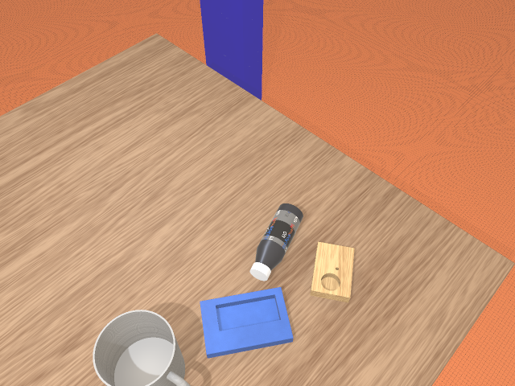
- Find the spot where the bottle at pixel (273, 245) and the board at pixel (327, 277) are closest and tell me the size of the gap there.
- 3.9 cm.
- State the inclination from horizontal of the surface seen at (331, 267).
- 1 deg.
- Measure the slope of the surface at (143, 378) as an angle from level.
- 0 deg.
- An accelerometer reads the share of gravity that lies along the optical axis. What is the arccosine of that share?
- 37 deg.
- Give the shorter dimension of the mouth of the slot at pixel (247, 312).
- 4.0 cm.
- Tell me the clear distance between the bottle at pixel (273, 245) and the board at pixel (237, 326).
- 1.5 cm.
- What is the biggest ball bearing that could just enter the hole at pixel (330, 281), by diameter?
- 2.9 cm.
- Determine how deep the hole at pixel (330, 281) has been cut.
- 1.3 cm.
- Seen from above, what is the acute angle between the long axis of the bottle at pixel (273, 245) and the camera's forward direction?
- 25 deg.
